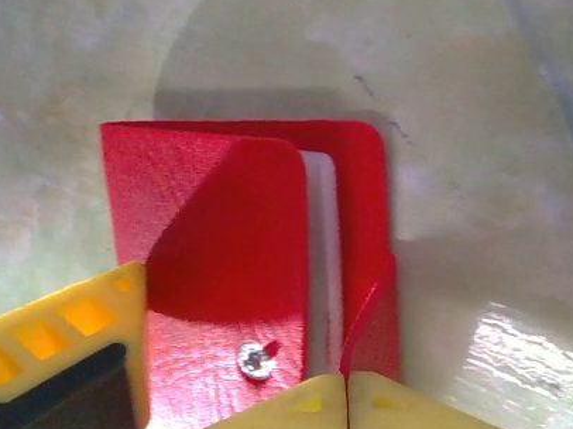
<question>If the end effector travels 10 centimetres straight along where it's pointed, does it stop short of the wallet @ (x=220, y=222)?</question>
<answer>no</answer>
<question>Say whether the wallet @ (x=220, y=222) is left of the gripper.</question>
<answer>yes</answer>
